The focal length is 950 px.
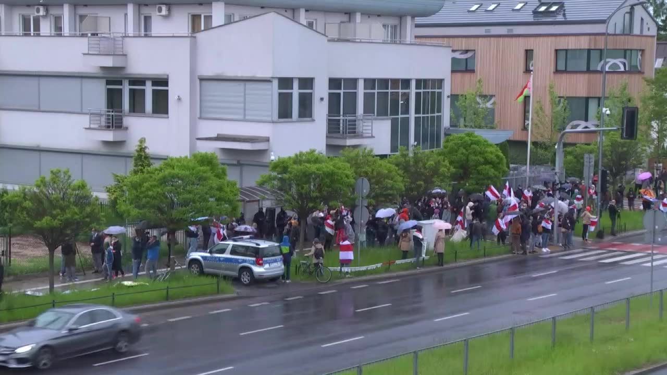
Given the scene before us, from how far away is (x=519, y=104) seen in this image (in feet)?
237

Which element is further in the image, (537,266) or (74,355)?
(537,266)

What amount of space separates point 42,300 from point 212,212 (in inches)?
244

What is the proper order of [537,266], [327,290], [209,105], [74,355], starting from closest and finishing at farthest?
[74,355] < [327,290] < [537,266] < [209,105]

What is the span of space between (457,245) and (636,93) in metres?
39.5

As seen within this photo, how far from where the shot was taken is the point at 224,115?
4103cm

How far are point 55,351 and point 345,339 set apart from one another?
6.42m

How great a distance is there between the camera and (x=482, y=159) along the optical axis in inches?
1704

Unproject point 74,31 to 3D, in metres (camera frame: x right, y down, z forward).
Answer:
(-12.62, -7.61, 46.50)

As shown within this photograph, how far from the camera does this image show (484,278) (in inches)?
1244

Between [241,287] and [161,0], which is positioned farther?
[161,0]

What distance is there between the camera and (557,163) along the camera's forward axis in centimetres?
3972

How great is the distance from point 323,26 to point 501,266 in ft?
61.5

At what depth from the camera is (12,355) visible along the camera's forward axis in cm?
1816

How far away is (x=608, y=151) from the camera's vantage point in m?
53.0

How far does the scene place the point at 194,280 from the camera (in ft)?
91.9

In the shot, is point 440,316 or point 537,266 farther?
point 537,266

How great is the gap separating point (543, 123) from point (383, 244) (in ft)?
115

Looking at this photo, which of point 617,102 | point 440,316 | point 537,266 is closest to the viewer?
point 440,316

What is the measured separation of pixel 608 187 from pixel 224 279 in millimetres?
32323

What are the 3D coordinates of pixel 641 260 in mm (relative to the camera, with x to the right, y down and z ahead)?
(11663, 2770, 36062)

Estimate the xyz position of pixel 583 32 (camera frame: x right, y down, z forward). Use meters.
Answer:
(18.32, -11.35, 69.75)

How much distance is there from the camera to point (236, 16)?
43.8 metres
